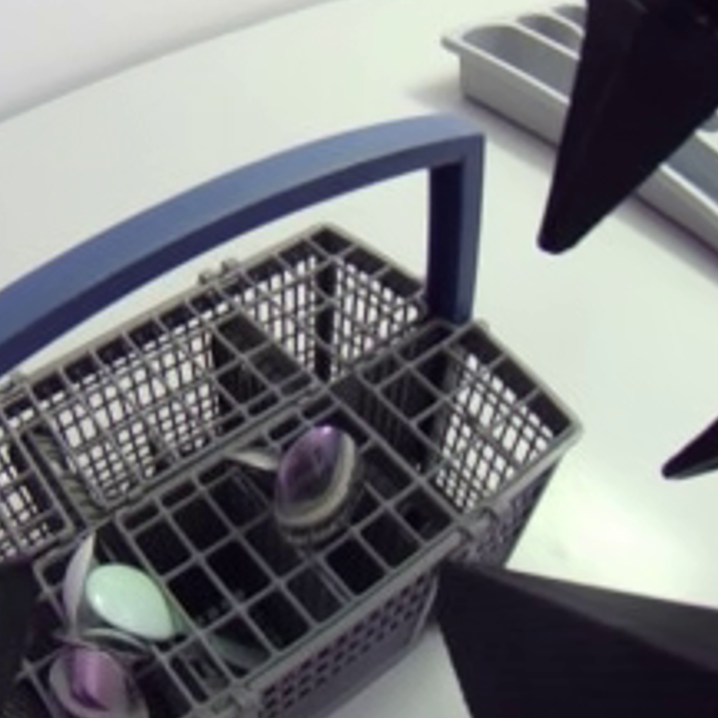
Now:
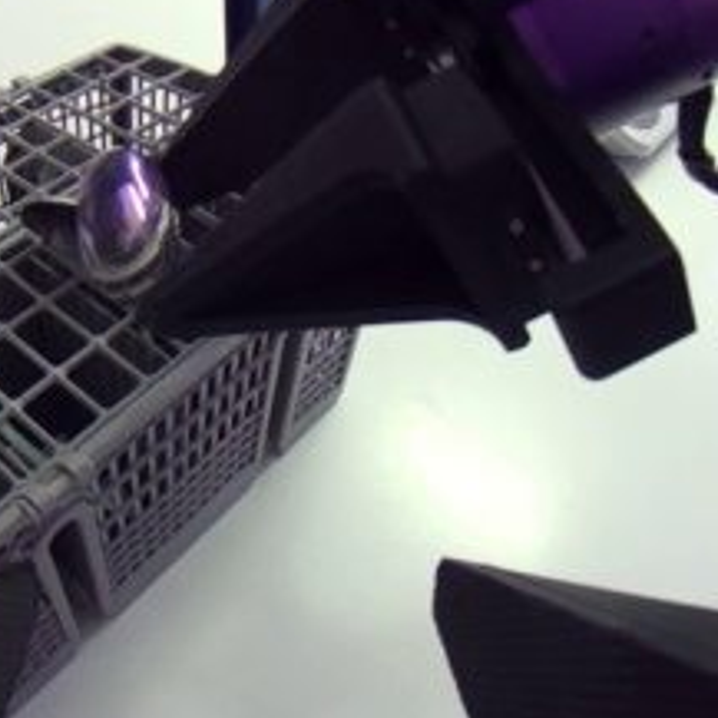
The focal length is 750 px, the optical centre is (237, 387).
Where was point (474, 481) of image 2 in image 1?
hidden
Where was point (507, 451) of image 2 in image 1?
hidden
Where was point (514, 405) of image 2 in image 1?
[639, 559]
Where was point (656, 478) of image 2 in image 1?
out of view
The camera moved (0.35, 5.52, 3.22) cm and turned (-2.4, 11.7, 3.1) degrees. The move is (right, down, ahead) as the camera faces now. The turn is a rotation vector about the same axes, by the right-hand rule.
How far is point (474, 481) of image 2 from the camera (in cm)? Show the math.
Match in image 1: hidden, so can't triangulate
Estimated depth ≈ 31.5 cm
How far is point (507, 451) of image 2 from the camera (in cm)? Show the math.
Match in image 1: hidden, so can't triangulate
Estimated depth ≈ 32.5 cm
